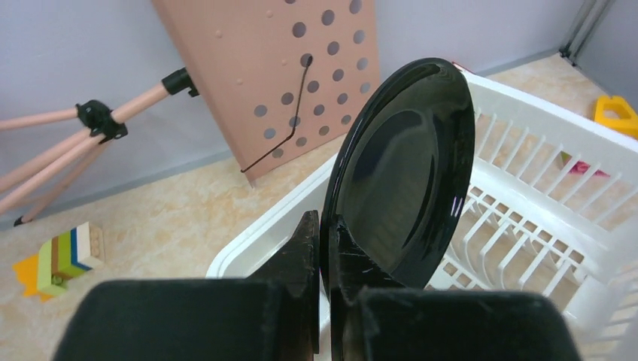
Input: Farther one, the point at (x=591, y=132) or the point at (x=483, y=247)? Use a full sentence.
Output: Of the point at (x=591, y=132) and the point at (x=483, y=247), the camera is farther from the point at (x=483, y=247).
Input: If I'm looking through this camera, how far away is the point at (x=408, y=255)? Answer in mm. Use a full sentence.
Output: Seen from the camera, the point at (x=408, y=255) lies at a depth of 215mm.
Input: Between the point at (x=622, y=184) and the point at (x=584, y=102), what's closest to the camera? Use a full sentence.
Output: Weighing the point at (x=622, y=184) against the point at (x=584, y=102) for camera distance, the nearer is the point at (x=622, y=184).
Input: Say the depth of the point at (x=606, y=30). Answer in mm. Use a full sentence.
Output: The range from the camera to the point at (x=606, y=30) is 579mm.
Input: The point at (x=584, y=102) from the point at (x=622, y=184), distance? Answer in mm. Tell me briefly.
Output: The point at (x=584, y=102) and the point at (x=622, y=184) are 246mm apart.
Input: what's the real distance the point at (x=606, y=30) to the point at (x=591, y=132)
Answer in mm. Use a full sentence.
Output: The real-world distance between the point at (x=606, y=30) and the point at (x=591, y=132) is approximately 396mm.
